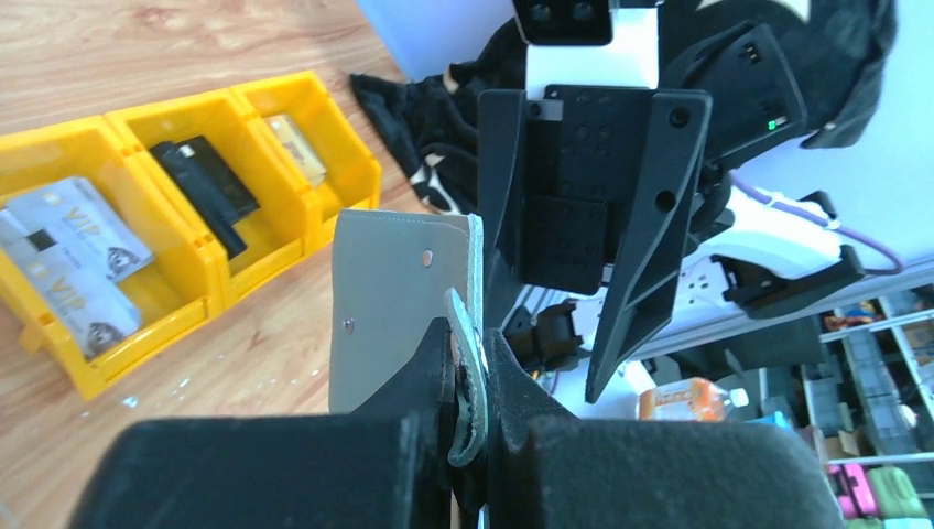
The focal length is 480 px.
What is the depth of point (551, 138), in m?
0.22
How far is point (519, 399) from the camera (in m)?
0.09
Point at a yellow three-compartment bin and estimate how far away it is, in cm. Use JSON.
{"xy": [193, 283], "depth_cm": 40.9}
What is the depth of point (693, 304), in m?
0.56
